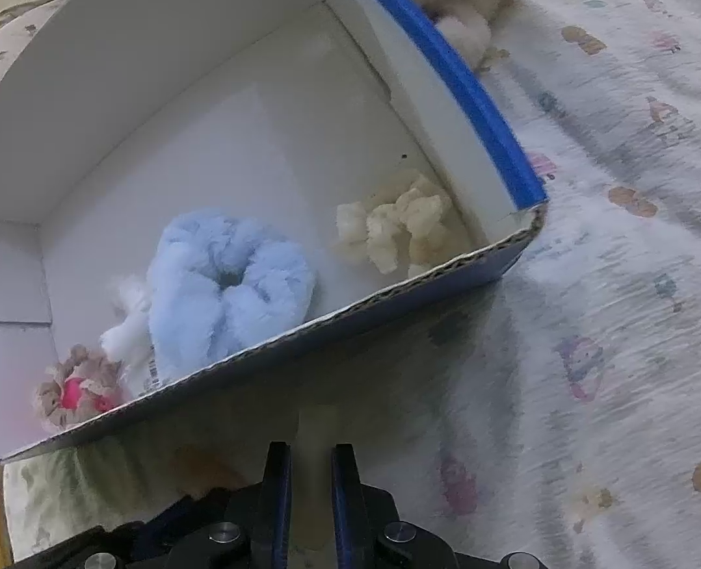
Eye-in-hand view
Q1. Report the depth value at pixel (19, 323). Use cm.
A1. 25.0 centimeters

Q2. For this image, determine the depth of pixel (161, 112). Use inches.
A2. 10.3 inches

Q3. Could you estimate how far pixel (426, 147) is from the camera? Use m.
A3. 0.188 meters

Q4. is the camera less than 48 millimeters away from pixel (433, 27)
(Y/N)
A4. N

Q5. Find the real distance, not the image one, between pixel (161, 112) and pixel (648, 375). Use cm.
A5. 34.0 centimeters

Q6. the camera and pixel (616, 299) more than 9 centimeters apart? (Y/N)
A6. Y

